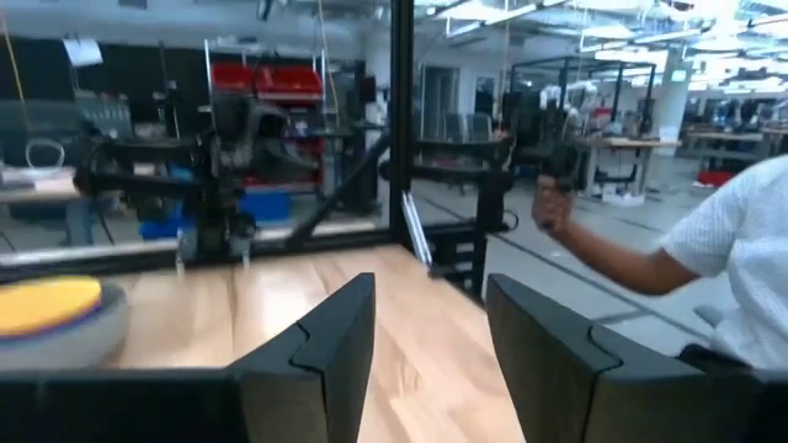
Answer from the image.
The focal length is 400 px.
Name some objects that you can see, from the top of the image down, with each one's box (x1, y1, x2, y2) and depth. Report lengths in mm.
- wooden workbench: [685, 132, 771, 171]; 4898 mm
- wooden workbench: [108, 246, 525, 443]; 429 mm
- yellow round lid: [0, 277, 101, 336]; 420 mm
- gray bowl: [0, 283, 129, 370]; 413 mm

